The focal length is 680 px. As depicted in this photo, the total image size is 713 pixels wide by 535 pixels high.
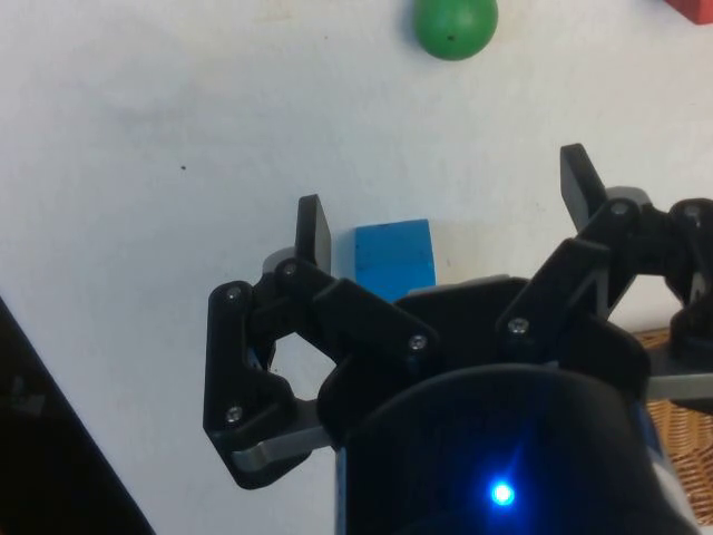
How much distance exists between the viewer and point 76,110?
412mm

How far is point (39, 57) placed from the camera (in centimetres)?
39.3

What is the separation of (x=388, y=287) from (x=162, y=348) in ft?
0.676

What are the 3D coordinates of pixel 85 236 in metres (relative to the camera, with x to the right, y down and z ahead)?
(-0.187, -0.029, 0.467)

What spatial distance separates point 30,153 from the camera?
16.93 inches

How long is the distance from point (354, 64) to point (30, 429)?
1.641m

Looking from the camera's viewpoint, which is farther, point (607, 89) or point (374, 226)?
point (374, 226)

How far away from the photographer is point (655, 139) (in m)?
0.416

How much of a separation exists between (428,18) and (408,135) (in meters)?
0.086

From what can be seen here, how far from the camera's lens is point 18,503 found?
1.843m

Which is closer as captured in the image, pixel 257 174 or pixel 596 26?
pixel 596 26

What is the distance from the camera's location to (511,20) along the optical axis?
37.5 centimetres

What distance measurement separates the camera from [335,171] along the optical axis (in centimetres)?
43.3

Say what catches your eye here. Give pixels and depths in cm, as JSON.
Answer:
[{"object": "blue cube", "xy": [393, 258], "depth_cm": 42.5}]

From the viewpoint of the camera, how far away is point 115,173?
1.434ft

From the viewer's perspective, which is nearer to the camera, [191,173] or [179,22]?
[179,22]

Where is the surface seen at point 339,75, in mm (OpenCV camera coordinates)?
(-11, -119, 396)

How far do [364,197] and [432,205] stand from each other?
0.148 ft
